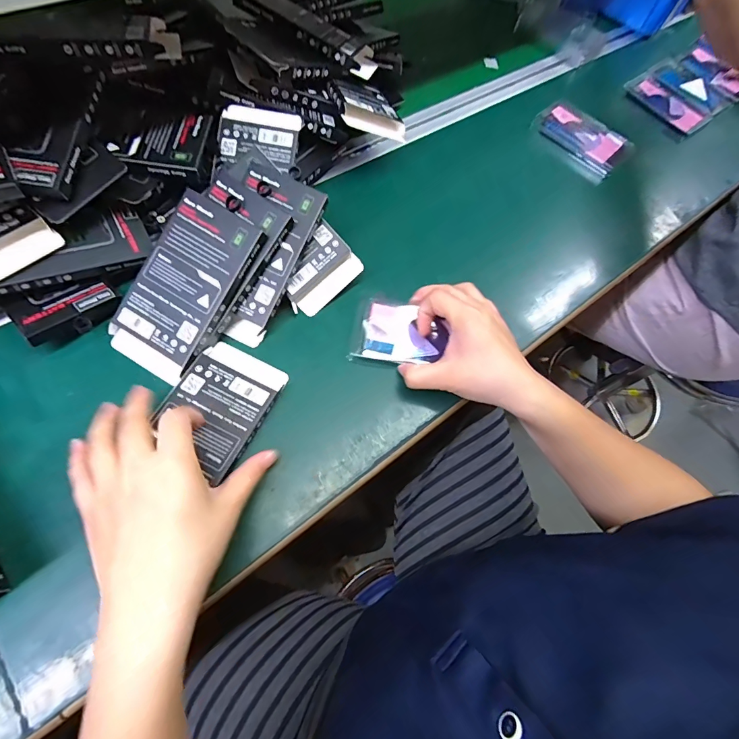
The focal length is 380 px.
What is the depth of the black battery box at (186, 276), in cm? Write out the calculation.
Edges: (231, 212), (141, 366)
Real size: about 15.4 cm
Apparent size = sqrt((231 - 141)^2 + (366 - 212)^2) = 178 px
Depth = focal length * real size / apparent size = 380 * 15.4 / 178 = 32.9 cm
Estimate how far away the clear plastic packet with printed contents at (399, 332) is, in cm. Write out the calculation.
Edges: (360, 327), (448, 340)
Real size: about 8.5 cm
Apparent size = sqrt((448 - 360)^2 + (340 - 327)^2) = 89 px
Depth = focal length * real size / apparent size = 380 * 8.5 / 89 = 36.3 cm
